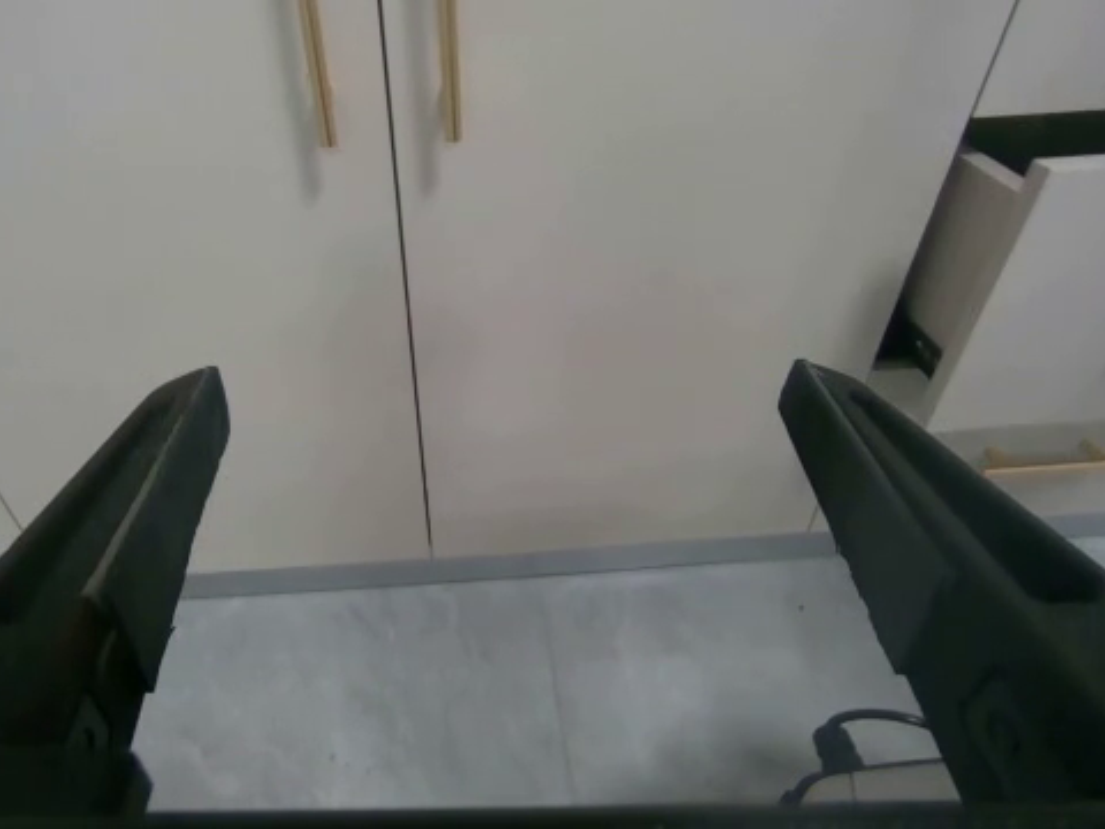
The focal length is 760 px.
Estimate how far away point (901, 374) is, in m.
0.65
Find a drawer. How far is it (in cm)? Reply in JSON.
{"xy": [1046, 300], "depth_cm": 52.2}
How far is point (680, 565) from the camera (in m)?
0.92
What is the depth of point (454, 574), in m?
0.92
